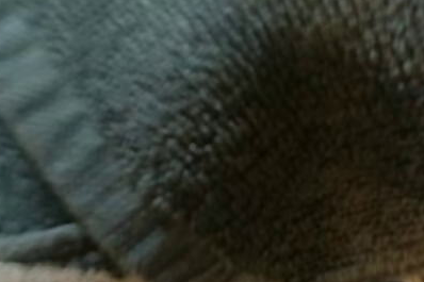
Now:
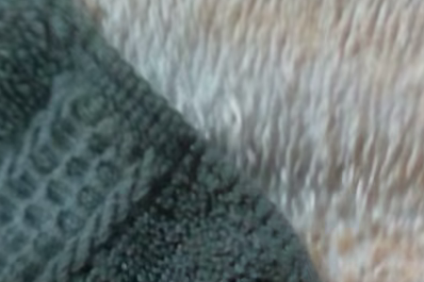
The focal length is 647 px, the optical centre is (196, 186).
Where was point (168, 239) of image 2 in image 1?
out of view
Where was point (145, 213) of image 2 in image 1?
out of view
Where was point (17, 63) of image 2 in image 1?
out of view
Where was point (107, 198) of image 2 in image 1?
out of view
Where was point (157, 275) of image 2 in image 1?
out of view
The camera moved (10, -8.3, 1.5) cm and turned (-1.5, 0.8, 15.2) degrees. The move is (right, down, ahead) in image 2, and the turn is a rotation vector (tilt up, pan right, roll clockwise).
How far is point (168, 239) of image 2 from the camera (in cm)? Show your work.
Same point in image 1: out of view, so can't triangulate
Depth by eye: about 12.3 cm
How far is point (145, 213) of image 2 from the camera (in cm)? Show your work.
Same point in image 1: out of view, so can't triangulate
Depth by eye: about 12.2 cm
